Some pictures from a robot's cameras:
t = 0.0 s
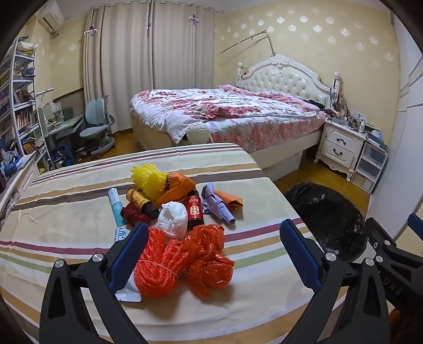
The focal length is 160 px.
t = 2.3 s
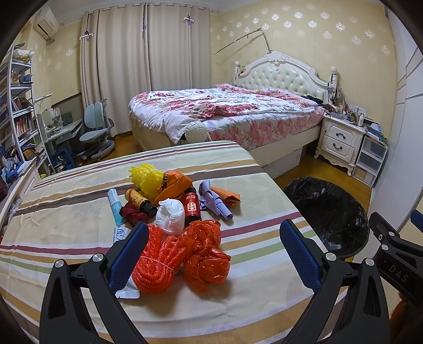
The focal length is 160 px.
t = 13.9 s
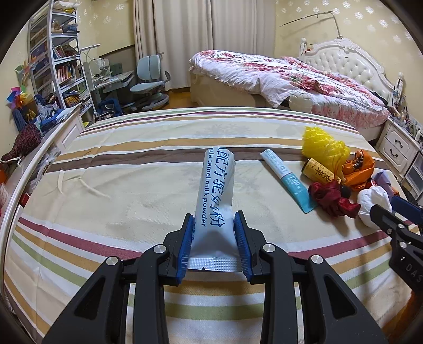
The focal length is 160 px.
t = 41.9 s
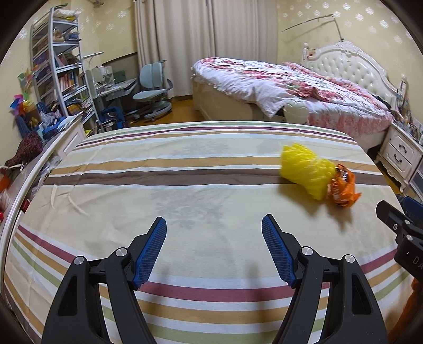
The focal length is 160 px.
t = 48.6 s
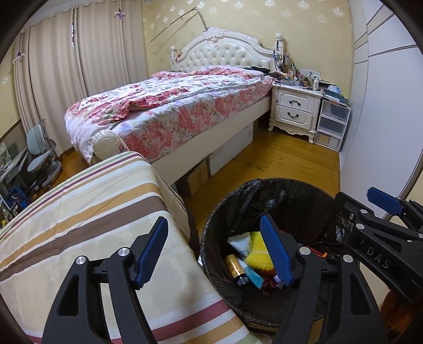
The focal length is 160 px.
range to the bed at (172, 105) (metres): 0.63
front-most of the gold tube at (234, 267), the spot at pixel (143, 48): gold tube at (234, 267)
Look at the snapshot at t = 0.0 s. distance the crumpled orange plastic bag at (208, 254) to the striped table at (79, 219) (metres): 0.25
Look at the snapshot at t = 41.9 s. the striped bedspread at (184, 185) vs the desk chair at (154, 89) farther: desk chair
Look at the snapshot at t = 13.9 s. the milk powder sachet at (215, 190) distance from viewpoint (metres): 0.11
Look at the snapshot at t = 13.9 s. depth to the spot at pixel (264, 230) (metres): 0.14
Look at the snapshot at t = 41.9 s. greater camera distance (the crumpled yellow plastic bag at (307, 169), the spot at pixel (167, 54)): spot at pixel (167, 54)
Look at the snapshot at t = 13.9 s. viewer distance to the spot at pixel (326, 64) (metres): 1.54
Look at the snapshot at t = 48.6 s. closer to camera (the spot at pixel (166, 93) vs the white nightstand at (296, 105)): spot at pixel (166, 93)
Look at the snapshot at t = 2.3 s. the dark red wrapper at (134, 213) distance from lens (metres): 0.21
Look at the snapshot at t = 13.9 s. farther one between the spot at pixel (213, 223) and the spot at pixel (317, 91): spot at pixel (317, 91)
